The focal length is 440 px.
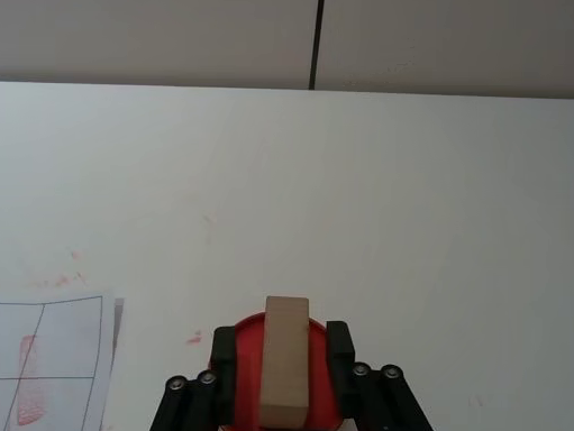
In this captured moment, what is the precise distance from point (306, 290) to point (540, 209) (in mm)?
162

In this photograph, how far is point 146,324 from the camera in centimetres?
21.8

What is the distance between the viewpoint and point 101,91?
0.326 m

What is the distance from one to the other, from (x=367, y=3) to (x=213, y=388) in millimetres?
268

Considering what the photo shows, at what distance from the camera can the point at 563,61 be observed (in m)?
0.336

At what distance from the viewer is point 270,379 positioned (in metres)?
0.156

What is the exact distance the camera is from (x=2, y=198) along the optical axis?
259 mm

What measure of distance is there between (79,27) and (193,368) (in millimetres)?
255

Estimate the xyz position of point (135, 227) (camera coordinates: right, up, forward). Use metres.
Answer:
(-0.089, -0.007, 0.254)

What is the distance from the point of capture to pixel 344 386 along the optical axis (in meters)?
0.147

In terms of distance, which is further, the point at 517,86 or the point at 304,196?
the point at 517,86

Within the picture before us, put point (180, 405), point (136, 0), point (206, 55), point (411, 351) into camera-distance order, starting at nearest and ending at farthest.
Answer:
1. point (180, 405)
2. point (411, 351)
3. point (136, 0)
4. point (206, 55)

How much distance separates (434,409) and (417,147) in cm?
17.7

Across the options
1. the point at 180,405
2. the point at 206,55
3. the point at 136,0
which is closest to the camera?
the point at 180,405

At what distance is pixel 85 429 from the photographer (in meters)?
0.184

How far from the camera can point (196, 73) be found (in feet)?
1.115

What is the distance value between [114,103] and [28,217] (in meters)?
0.109

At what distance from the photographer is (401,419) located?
13.3 cm

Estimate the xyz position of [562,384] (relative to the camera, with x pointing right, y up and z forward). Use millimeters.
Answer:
(129, -80, 210)

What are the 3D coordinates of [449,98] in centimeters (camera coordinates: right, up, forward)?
(12.4, 9.0, 34.5)

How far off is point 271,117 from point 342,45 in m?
0.074

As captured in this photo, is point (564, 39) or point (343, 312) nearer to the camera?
point (343, 312)

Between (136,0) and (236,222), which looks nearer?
(236,222)
